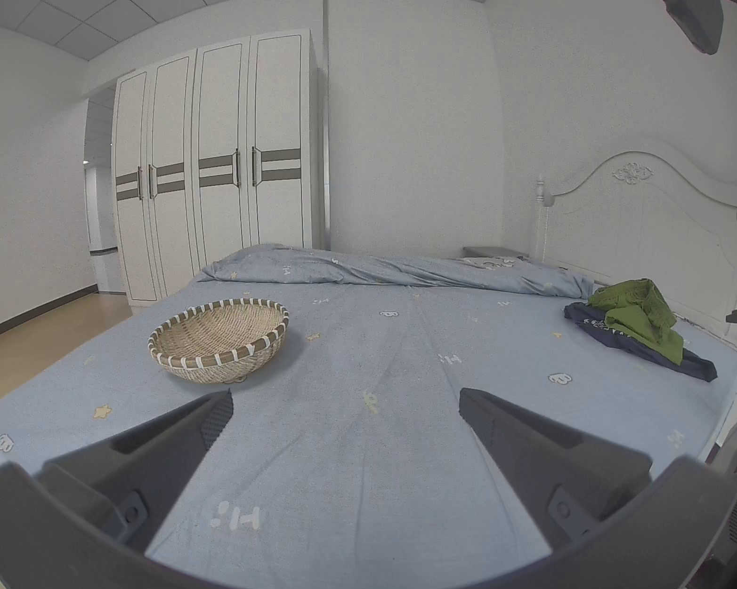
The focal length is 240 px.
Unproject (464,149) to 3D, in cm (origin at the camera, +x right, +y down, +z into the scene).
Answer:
(82.7, -118.0, 176.8)

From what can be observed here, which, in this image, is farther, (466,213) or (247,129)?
(466,213)

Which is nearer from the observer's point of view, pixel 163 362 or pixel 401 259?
pixel 163 362

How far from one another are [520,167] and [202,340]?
2.23 m

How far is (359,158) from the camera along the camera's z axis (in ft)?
5.70

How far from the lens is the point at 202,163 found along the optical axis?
3.853 ft

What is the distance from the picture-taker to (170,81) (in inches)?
36.66

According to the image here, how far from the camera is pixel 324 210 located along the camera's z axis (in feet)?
5.94

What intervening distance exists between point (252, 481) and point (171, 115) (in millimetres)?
1971

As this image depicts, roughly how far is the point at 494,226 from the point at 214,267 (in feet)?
7.01

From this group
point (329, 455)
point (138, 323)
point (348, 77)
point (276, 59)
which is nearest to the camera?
point (329, 455)

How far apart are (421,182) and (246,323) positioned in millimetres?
1775

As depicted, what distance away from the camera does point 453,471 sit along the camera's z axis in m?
0.25

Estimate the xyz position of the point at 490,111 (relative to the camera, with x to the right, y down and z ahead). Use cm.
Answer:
(110.5, -153.1, 166.2)

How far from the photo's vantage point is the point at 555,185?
4.184 feet

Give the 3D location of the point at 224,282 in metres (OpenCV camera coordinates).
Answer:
(-0.600, -0.040, 0.914)

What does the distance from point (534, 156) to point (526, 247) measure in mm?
672

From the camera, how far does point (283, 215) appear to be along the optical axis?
1.35m

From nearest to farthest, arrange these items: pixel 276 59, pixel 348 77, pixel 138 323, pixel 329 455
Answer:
1. pixel 329 455
2. pixel 138 323
3. pixel 276 59
4. pixel 348 77

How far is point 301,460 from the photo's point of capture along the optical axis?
256 millimetres

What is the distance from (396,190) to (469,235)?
74.2 centimetres

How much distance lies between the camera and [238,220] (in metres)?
1.32

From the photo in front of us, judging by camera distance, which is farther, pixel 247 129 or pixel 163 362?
pixel 247 129
